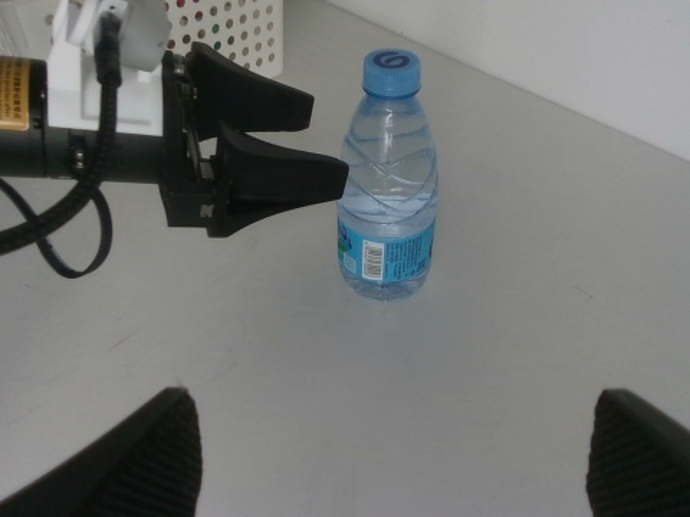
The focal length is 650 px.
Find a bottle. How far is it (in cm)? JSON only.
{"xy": [388, 203], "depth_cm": 39.6}
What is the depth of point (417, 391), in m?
0.401
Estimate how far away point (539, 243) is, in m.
0.503
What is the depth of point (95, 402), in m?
0.391
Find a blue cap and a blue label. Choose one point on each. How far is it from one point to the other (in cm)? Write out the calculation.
Blue cap: at (391, 63), depth ≈ 35.6 cm
Blue label: at (385, 260), depth ≈ 42.5 cm
Difference in the image plane ≈ 10.8 cm
Depth difference = 42.5 - 35.6 = 6.9 cm
Distance = sqrt(difference in the image plane^2 + depth difference^2) = sqrt(10.8^2 + 6.9^2) = 12.8 cm
